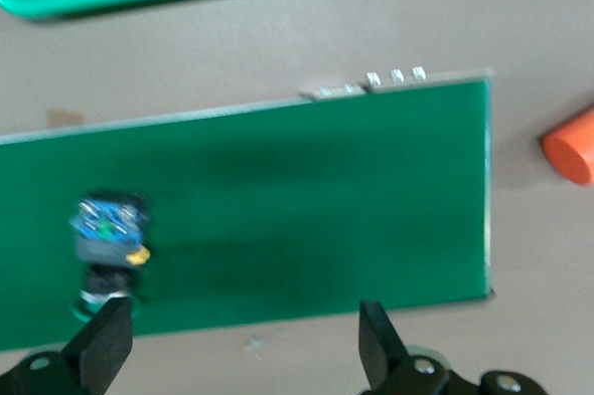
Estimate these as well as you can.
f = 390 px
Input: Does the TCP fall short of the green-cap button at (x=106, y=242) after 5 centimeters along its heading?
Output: yes
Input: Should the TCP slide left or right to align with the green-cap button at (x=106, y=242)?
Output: Left, as far as I can tell.
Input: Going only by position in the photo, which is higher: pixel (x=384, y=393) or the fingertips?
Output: The fingertips are higher in the photo.
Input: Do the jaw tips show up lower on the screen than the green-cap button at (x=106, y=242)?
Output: Yes.
